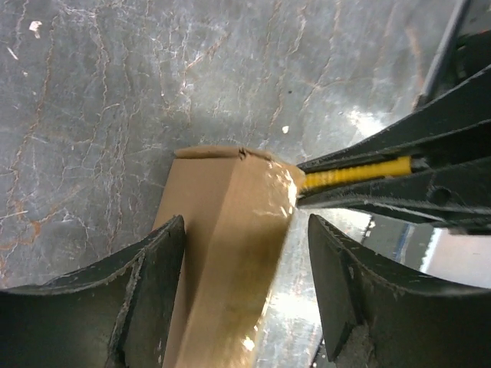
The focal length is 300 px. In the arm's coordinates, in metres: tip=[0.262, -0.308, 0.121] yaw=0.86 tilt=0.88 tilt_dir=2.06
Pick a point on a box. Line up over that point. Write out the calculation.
Box: pixel (232, 193)
Spot straight below the gripper: (245, 224)
Offset right in the picture ≈ -0.014 m
Offset up in the picture ≈ 0.017 m
Picture right, in the arm's axes = (cos(yaw), sin(yaw)) = (cos(0.86), sin(0.86)) = (0.652, 0.758)
Picture up, in the arm's axes = (-sin(yaw), cos(yaw)) = (-0.758, 0.652)
Move = offset right × picture right + offset up × picture up = -0.014 × (0.652, 0.758) + 0.017 × (-0.758, 0.652) = (-0.022, 0.000) m
Target = tip + move = (0.262, -0.308) + (-0.022, 0.000) = (0.240, -0.308) m
Distance to move = √((-0.022)² + 0.000²) = 0.022 m
Lined up to begin with (within 0.02 m)? 0.022 ≥ 0.02, so no
